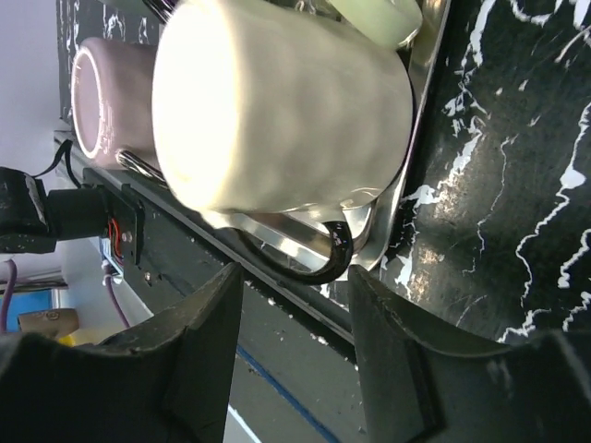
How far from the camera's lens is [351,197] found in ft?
0.542

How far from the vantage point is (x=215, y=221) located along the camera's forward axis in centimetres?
14.5

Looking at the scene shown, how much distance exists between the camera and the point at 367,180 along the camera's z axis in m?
0.161

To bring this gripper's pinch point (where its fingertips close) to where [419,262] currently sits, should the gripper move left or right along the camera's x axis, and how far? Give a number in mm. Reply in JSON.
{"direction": "right", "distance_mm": 60}

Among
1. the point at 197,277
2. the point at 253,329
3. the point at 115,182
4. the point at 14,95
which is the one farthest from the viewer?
the point at 14,95

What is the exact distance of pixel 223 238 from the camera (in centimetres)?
30.1

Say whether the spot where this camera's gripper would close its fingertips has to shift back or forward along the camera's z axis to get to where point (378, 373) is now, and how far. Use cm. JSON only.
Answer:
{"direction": "back", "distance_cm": 5.6}

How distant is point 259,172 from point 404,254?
94 mm

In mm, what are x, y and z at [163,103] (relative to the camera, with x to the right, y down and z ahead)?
(-57, -51, 152)

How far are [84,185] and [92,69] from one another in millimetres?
324

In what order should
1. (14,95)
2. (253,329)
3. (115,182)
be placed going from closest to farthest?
1. (253,329)
2. (115,182)
3. (14,95)

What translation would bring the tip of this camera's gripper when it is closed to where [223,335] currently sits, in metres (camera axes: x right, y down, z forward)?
(-0.021, 0.014, -0.038)

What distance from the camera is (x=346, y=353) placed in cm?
21.5

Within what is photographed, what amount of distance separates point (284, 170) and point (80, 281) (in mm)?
643

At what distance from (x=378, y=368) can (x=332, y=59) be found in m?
0.104

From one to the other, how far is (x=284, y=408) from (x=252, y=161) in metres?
0.206

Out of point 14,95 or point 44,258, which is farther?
point 44,258

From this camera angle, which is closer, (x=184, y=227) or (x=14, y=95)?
(x=184, y=227)

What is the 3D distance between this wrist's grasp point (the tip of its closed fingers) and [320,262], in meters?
0.059

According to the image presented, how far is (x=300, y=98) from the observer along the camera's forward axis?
0.123 metres

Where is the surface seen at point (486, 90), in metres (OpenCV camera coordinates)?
(0.076, -0.055, 0.146)

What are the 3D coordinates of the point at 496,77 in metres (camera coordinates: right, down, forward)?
(0.079, -0.059, 0.143)

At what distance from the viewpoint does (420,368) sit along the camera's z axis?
0.198 feet

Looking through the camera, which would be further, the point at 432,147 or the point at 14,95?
the point at 14,95

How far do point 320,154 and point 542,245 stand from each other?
0.304ft

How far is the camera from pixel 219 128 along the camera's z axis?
0.385 ft

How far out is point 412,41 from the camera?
15.6 centimetres
